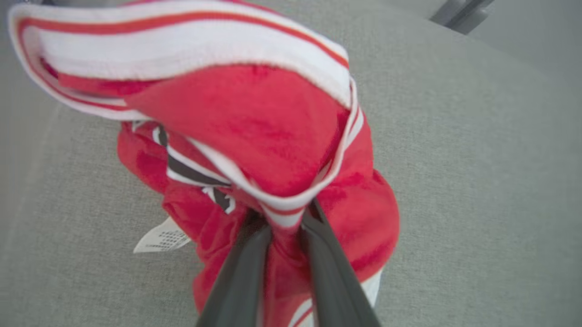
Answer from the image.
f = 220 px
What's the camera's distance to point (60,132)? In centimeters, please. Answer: 15.7 centimeters
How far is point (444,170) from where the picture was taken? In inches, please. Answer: 7.8 inches
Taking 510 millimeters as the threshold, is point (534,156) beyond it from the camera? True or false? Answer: False
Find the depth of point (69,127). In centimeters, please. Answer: 15.8 centimeters
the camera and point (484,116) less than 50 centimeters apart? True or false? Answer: True
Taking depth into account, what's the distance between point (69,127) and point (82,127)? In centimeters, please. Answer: 0.9 centimeters
